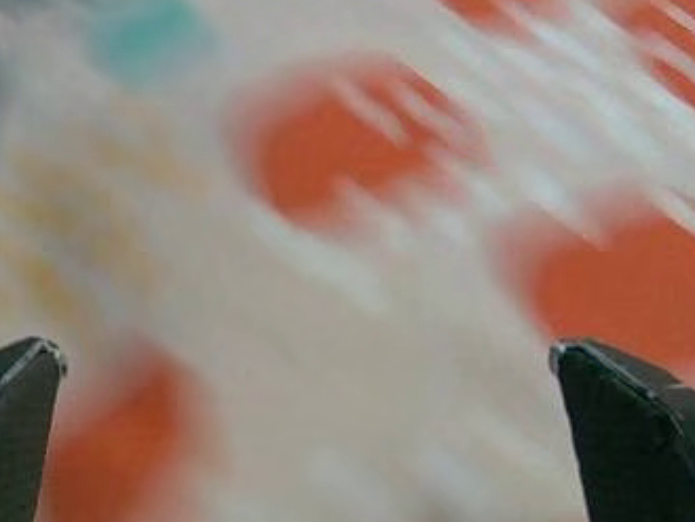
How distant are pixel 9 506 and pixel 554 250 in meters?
0.161

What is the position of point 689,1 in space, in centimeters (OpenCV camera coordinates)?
(10.8, -8.3, 28.1)

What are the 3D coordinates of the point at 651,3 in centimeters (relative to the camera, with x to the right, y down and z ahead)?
(9.6, -8.2, 28.2)

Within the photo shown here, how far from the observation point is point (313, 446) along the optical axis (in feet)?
0.655

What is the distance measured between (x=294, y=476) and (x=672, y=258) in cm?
10.4

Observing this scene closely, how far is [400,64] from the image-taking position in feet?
0.901

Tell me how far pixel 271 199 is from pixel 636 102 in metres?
0.108

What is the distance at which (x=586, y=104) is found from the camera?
0.832ft

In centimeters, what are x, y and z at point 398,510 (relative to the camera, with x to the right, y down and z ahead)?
(1.0, 5.2, 18.6)

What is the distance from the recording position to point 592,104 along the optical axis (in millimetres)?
253

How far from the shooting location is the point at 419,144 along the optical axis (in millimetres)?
252

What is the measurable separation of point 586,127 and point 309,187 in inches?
3.12

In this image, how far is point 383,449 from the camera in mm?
195

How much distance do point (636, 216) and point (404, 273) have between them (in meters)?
0.060

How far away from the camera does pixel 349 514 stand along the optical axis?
0.616 feet

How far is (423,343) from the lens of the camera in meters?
0.210

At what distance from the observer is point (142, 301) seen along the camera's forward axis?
241 millimetres

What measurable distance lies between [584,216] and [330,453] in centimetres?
8.9
